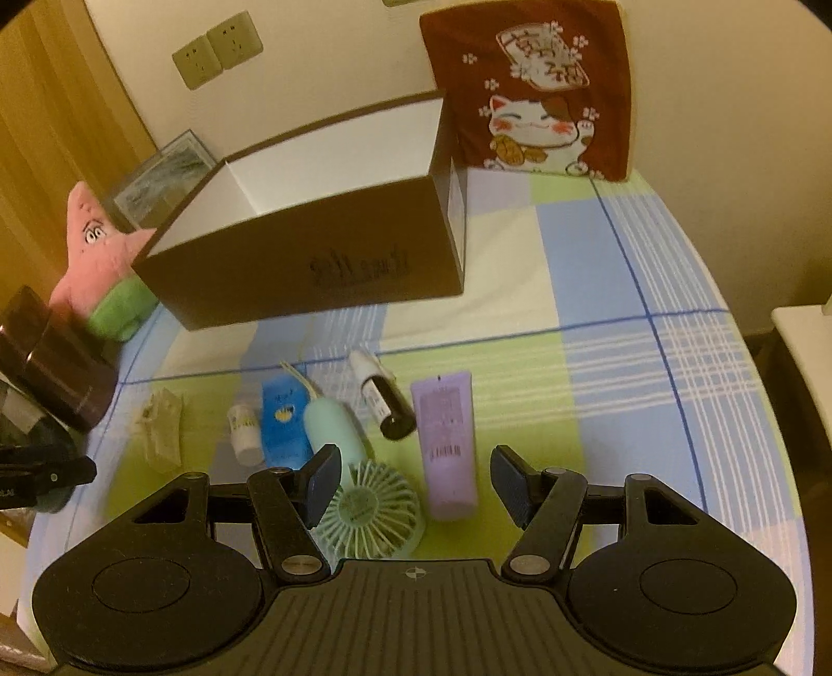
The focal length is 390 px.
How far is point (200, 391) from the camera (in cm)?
35.9
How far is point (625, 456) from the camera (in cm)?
21.5
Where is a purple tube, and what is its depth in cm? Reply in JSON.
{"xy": [450, 442], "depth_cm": 23.3}
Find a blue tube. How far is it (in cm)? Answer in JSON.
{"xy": [284, 421], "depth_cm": 29.6}
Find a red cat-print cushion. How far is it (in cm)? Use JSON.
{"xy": [536, 89], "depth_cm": 33.5}
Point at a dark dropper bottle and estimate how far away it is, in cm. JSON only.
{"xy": [385, 401], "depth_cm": 26.6}
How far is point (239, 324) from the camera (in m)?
0.402
